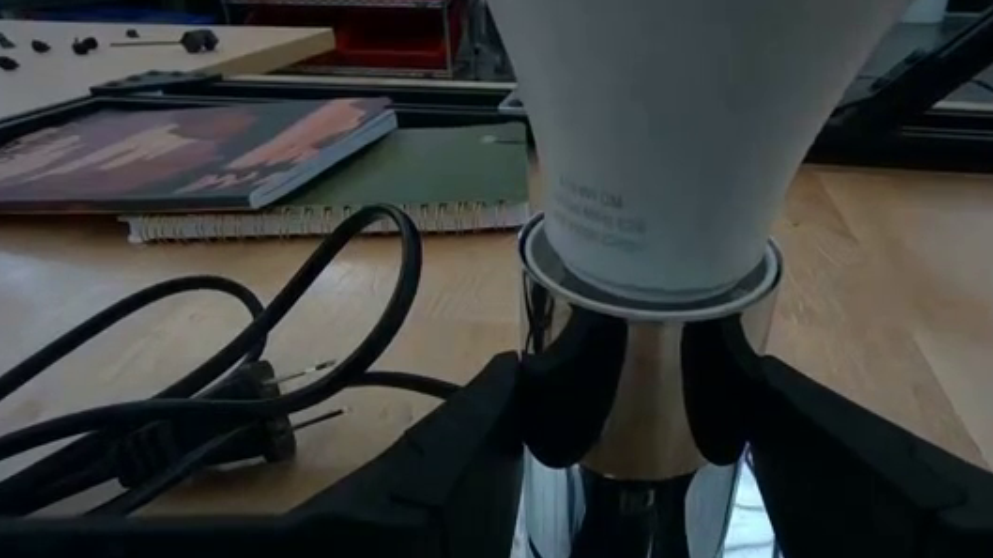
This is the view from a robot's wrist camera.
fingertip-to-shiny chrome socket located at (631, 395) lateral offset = Left 0.3 cm
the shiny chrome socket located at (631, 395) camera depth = 8.5 cm
